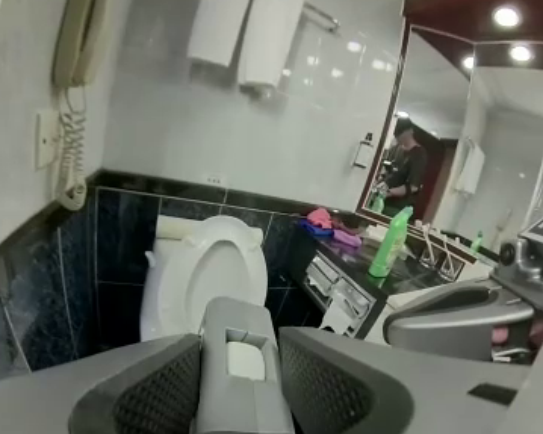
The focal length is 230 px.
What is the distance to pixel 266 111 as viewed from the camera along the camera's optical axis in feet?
2.636

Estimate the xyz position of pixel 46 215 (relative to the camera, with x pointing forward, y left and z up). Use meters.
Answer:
(0.290, 0.399, 0.002)

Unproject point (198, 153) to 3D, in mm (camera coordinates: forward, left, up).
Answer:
(754, 252, 226)

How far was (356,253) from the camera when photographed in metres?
0.869

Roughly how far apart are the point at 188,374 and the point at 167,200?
0.767 meters

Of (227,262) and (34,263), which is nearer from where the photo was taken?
(34,263)

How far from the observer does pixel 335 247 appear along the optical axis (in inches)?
34.36

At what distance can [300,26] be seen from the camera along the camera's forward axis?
0.729m

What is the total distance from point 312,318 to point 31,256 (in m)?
1.450

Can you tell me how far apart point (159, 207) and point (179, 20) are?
65.5 centimetres

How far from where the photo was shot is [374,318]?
2.103ft

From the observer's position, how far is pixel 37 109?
20.2 cm

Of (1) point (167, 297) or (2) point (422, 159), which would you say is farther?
(2) point (422, 159)

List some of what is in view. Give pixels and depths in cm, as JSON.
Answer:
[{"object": "grey block", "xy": [241, 399], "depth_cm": 9.1}]

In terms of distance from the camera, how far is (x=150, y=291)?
0.697 meters

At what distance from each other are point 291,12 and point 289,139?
1.516ft

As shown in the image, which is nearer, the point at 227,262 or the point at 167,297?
the point at 167,297

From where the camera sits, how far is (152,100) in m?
0.621
